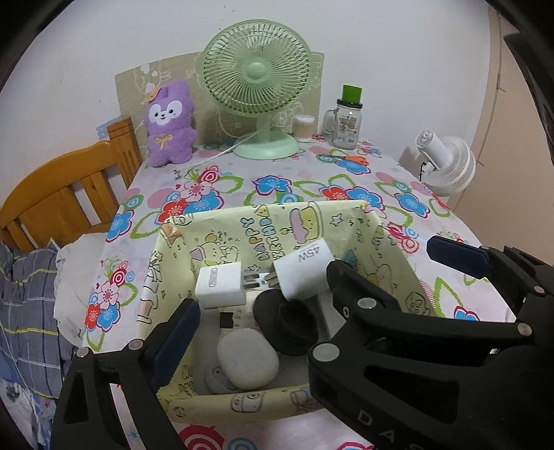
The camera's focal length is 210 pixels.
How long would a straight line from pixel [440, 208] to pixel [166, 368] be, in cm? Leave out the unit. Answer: 53
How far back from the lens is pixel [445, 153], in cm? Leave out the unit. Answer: 58
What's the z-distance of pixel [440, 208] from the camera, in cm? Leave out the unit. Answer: 37
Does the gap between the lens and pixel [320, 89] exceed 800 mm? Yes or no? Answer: no
